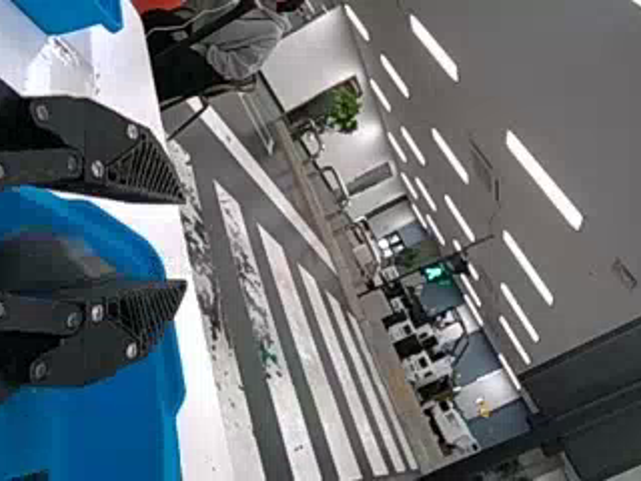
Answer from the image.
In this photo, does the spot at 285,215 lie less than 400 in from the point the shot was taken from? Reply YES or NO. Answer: YES
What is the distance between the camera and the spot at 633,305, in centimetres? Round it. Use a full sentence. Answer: The spot at 633,305 appears at a camera distance of 389 cm.
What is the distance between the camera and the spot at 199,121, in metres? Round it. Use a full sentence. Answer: The spot at 199,121 lies at roughly 3.84 m from the camera.
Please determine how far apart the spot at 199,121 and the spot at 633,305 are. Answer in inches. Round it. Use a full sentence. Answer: The straight-line distance between the spot at 199,121 and the spot at 633,305 is 167 in.
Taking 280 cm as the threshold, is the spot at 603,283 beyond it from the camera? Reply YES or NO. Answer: YES
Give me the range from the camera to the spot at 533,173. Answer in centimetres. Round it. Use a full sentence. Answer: The camera is separated from the spot at 533,173 by 445 cm.
